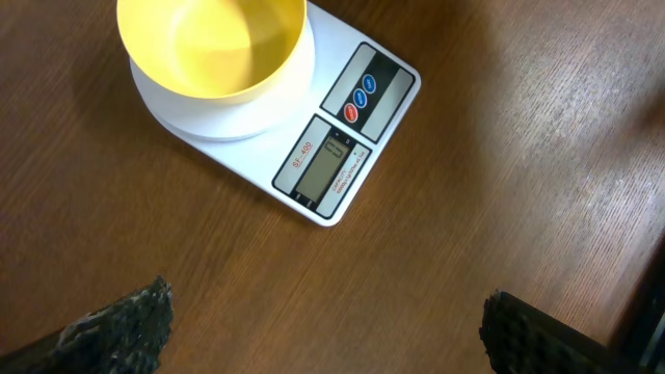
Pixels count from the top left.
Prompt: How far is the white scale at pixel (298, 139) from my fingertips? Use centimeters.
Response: 19cm

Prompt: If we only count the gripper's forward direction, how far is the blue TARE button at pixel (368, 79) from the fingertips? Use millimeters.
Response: 218mm

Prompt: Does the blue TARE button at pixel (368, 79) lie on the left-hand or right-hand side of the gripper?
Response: Right

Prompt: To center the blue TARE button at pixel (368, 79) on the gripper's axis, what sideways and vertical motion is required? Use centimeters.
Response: Right: 3cm and up: 3cm

